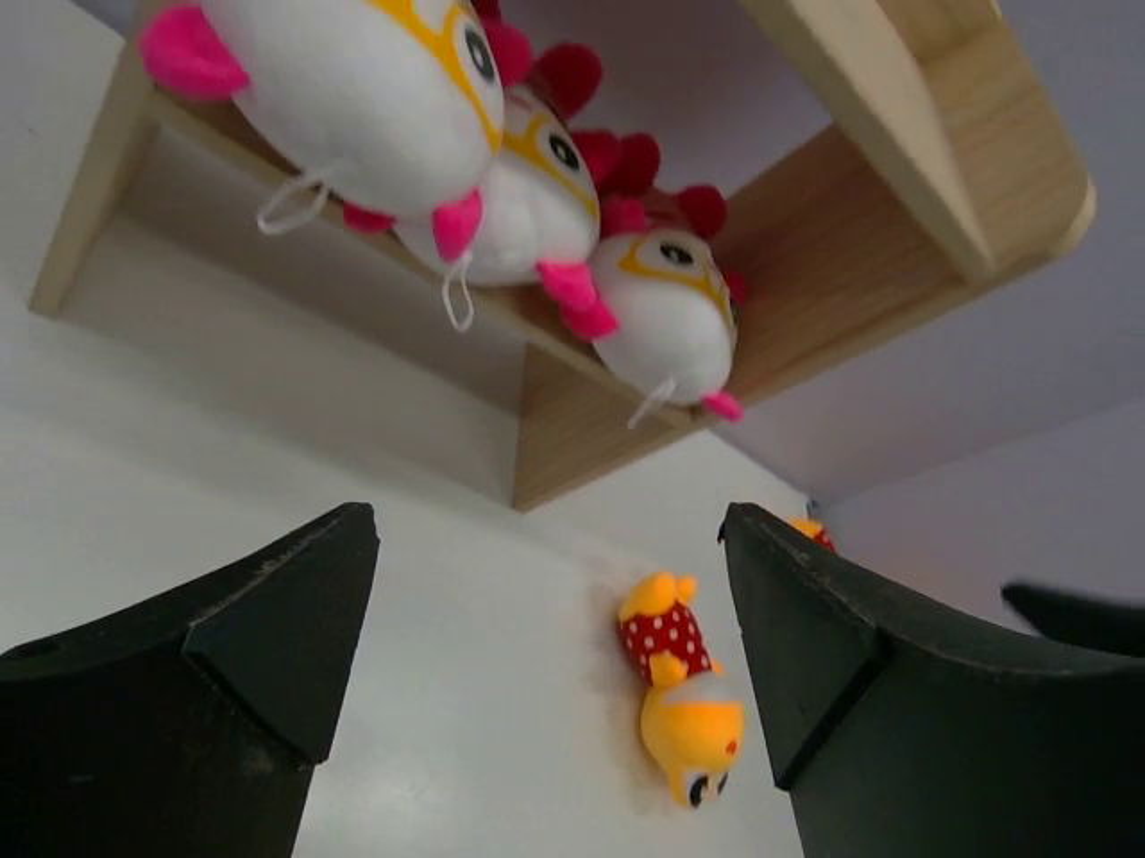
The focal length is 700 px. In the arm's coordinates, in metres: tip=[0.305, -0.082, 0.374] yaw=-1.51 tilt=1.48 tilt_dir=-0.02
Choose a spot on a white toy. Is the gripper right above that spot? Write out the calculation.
White toy: at (662, 285)
Going straight down, the gripper lands at: (117, 733)
Error right in the picture ≈ 0.144 m
Error up in the picture ≈ 0.219 m
Picture right, in the arm's axes = (cos(yaw), sin(yaw)) = (cos(-1.51), sin(-1.51)) = (0.061, -0.998)
Picture up, in the arm's axes = (-sin(yaw), cos(yaw)) = (0.998, 0.061)
Move = error right × picture right + error up × picture up = 0.144 × (0.061, -0.998) + 0.219 × (0.998, 0.061) = (0.227, -0.130) m
Goal = tip + move = (0.305, -0.082) + (0.227, -0.130) = (0.532, -0.212) m
Length of the move = √(0.227² + (-0.130)²) = 0.262 m
Lined up (within 0.02 m)? 0.262 ≥ 0.02, so no
